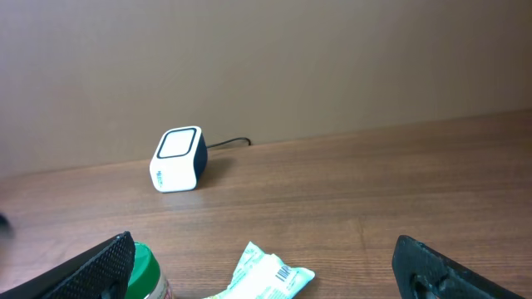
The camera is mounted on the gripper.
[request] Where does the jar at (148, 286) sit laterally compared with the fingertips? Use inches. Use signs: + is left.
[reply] 3.9
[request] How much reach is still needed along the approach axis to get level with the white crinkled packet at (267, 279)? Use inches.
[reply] 4.6
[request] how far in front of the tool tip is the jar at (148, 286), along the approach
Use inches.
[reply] 3.4
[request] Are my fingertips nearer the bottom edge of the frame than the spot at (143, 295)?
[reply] no
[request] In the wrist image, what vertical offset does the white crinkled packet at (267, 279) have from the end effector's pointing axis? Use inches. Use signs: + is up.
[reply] -6.2
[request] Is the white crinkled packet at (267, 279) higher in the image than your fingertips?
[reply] no
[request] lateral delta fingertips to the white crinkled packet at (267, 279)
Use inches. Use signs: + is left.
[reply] -0.1
